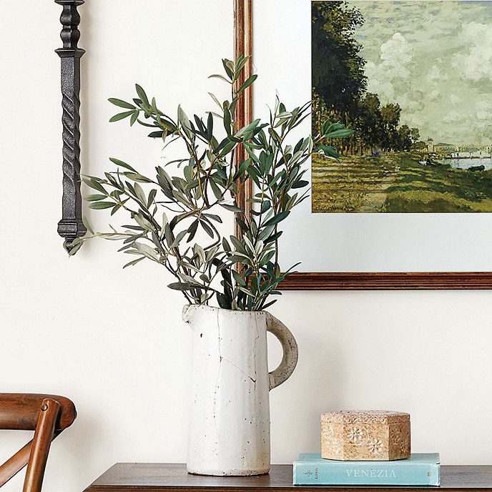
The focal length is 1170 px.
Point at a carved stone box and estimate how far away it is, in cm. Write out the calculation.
Position in the image: (365, 435)
Edge pixels: (321, 435), (409, 435)
Span in the image = 409 - 321 = 88 px
Actual span ~ 16.0 cm
Depth = focal length * actual span / span in the image = 1170 * 16.0 / 88 = 212.7 cm
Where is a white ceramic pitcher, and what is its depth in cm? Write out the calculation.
Position in the image: (233, 388)
Edge pixels: (227, 474), (239, 311)
Span in the image = sqrt((239 - 227)**2 + (474 - 311)**2) = 163 px
Actual span ~ 30.4 cm
Depth = focal length * actual span / span in the image = 1170 * 30.4 / 163 = 218.2 cm
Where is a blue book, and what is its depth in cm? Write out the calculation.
Position in the image: (367, 471)
Edge pixels: (294, 471), (439, 470)
Span in the image = sqrt((439 - 294)**2 + (471 - 470)**2) = 145 px
Actual span ~ 25.9 cm
Depth = focal length * actual span / span in the image = 1170 * 25.9 / 145 = 209.0 cm
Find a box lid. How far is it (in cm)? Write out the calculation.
Position in the image: (365, 417)
Edge pixels: (321, 416), (409, 417)
Span in the image = sqrt((409 - 321)**2 + (417 - 416)**2) = 88 px
Actual span ~ 16.1 cm
Depth = focal length * actual span / span in the image = 1170 * 16.1 / 88 = 214.1 cm
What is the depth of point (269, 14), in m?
2.450
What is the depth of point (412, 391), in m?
2.421
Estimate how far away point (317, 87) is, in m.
2.440
